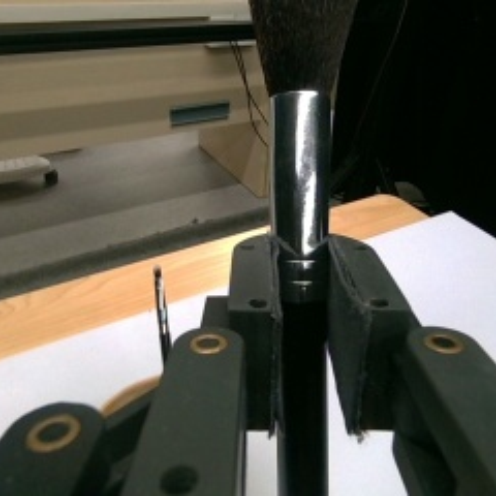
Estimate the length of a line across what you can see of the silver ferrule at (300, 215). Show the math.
Real size ~ 4.2 cm
Endpoints: (300, 91), (300, 300)
Size in the image = 300 - 91 = 209 px
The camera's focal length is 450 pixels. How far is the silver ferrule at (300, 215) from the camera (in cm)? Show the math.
Distance = focal length * real size / size in the image = 450 * 4.2 / 209 = 9.0 cm
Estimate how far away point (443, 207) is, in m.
1.490
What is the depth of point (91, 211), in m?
1.665
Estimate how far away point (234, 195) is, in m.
1.816
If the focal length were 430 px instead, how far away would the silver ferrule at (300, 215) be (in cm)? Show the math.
Distance = focal length * real size / size in the image = 430 * 4.2 / 209 = 8.6 cm
